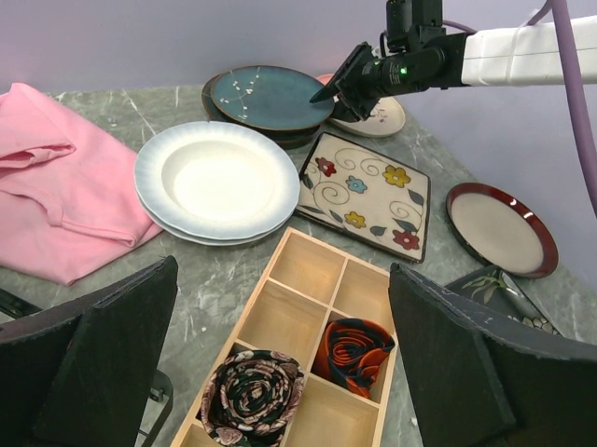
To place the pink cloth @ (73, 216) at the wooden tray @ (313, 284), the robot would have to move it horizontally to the right in the image.
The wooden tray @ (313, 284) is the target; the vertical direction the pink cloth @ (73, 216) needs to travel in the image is down.
